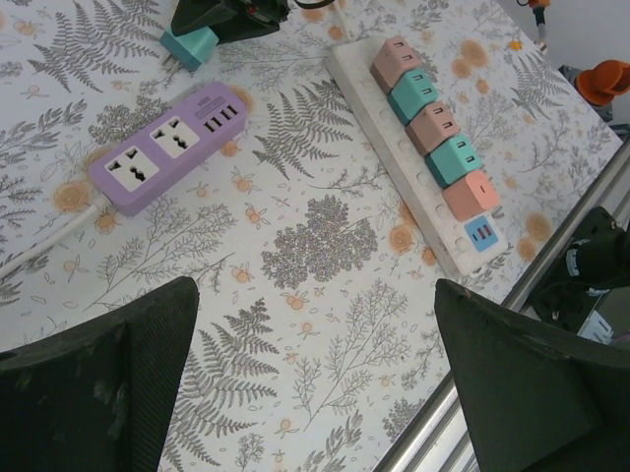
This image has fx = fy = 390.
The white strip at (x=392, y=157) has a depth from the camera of 43 cm.
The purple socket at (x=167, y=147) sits 36 cm from the camera.
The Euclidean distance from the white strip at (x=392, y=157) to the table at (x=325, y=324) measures 20 cm.
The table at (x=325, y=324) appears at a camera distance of 38 cm.
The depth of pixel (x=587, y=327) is 47 cm.
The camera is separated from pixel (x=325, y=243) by 41 cm.
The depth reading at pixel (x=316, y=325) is 38 cm.
